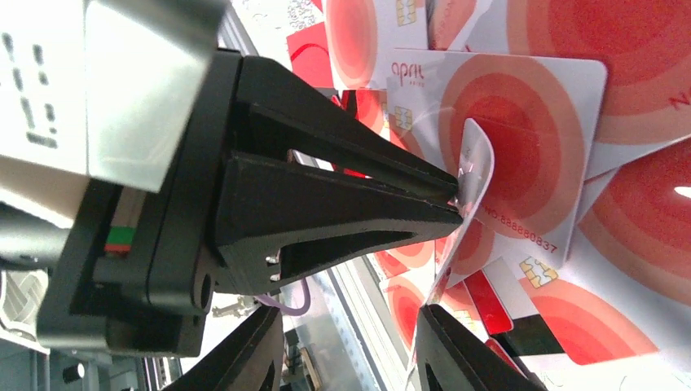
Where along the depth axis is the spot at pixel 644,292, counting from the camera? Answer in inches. 3.0
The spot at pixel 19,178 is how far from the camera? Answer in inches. 2.9
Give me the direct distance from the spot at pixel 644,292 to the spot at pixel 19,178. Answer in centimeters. 13.7
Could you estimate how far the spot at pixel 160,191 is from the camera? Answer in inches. 3.1
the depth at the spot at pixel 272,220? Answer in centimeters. 8.4
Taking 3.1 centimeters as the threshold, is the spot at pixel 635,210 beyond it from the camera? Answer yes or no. yes
